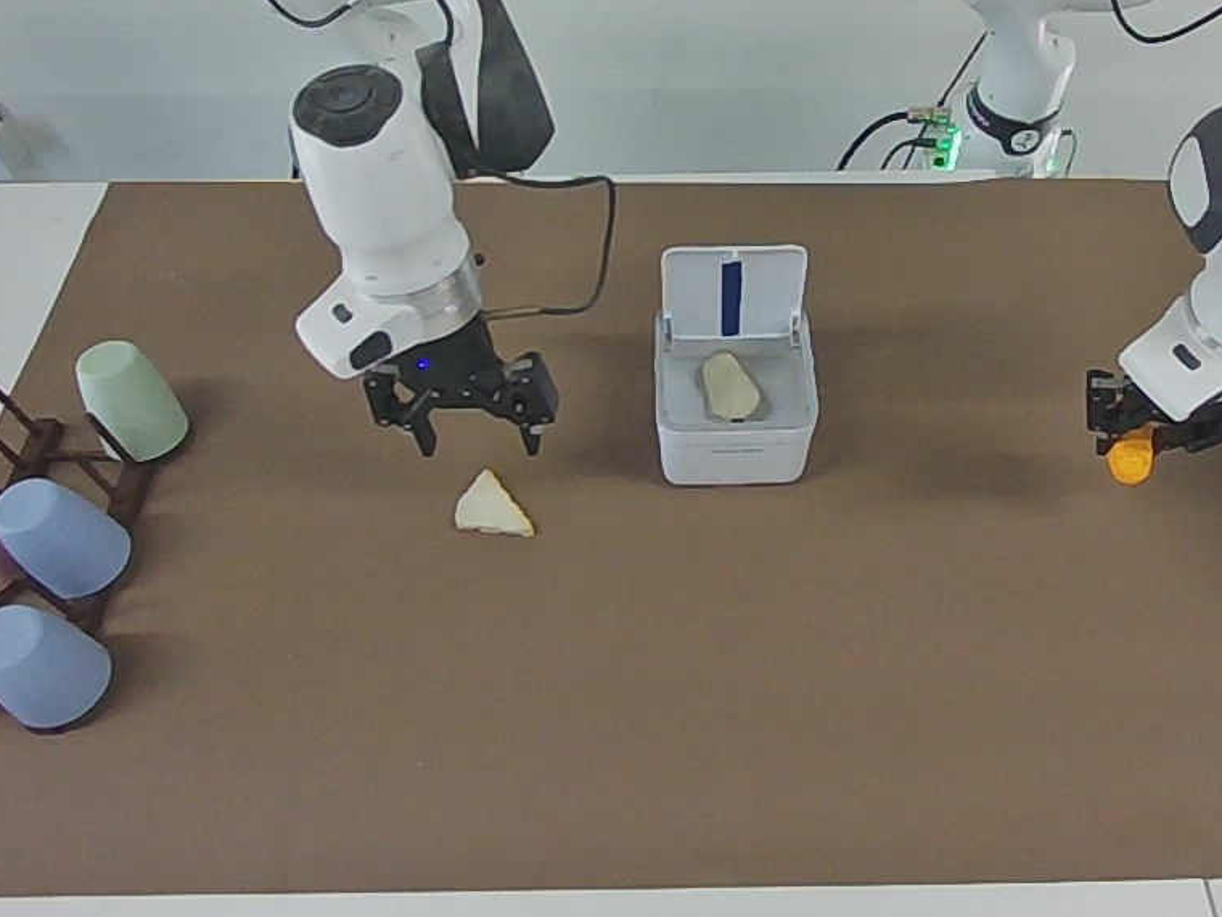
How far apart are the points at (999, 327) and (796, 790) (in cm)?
55.4
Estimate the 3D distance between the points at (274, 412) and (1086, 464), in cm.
84.2
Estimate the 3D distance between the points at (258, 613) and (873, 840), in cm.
57.9
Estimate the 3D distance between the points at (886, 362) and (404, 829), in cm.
64.9
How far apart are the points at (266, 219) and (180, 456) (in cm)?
33.4
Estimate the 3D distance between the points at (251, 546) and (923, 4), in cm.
142.8
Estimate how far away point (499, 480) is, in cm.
97.9
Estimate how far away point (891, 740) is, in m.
0.849
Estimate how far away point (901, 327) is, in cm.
111.3
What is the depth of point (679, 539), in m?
0.954
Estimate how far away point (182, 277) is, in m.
1.135
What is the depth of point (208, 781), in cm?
82.0
